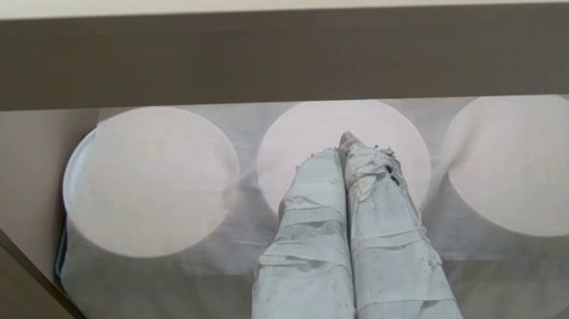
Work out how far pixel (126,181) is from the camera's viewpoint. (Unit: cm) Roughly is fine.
~80 centimeters
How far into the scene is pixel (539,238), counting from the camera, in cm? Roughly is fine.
~74 centimeters
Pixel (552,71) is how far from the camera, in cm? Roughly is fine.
~43 centimeters
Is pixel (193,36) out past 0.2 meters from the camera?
yes
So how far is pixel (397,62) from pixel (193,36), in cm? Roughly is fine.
~15 centimeters
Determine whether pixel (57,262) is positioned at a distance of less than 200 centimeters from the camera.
yes
